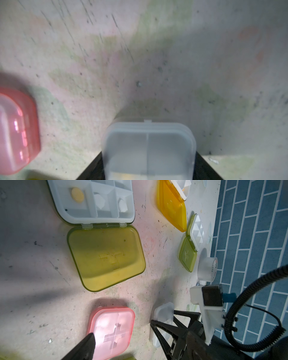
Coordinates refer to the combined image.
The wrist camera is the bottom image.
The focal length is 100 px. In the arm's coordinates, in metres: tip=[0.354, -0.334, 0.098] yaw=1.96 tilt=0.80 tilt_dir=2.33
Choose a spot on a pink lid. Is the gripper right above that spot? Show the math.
Pink lid: at (111, 331)
Going straight down, the gripper lands at: (106, 306)
Offset right in the picture ≈ 0.000 m
Offset up in the picture ≈ -0.034 m
Picture right, in the arm's axes = (cos(yaw), sin(yaw)) = (cos(1.96), sin(1.96)) = (-0.379, 0.925)
Picture up, in the arm's axes = (-sin(yaw), cos(yaw)) = (-0.925, -0.379)
Move = offset right * picture right + offset up * picture up = 0.000 * (-0.379, 0.925) + (-0.034) * (-0.925, -0.379) = (0.031, 0.013) m
Target = tip + move = (0.354, -0.334) + (0.031, 0.013) = (0.385, -0.321) m
Length of the move = sqrt(0.031^2 + 0.013^2) = 0.034 m
Lined up (within 0.02 m)? 0.034 >= 0.02, so no
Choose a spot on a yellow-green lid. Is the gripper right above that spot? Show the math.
Yellow-green lid: at (105, 257)
Going straight down, the gripper lands at: (106, 306)
Offset right in the picture ≈ 0.007 m
Offset up in the picture ≈ 0.064 m
Picture right, in the arm's axes = (cos(yaw), sin(yaw)) = (cos(1.96), sin(1.96)) = (-0.379, 0.925)
Picture up, in the arm's axes = (-sin(yaw), cos(yaw)) = (-0.925, -0.379)
Move = offset right * picture right + offset up * picture up = 0.007 * (-0.379, 0.925) + 0.064 * (-0.925, -0.379) = (-0.062, -0.018) m
Target = tip + move = (0.354, -0.334) + (-0.062, -0.018) = (0.292, -0.352) m
Length of the move = sqrt((-0.062)^2 + (-0.018)^2) = 0.065 m
Lined up (within 0.02 m)? 0.065 >= 0.02, so no
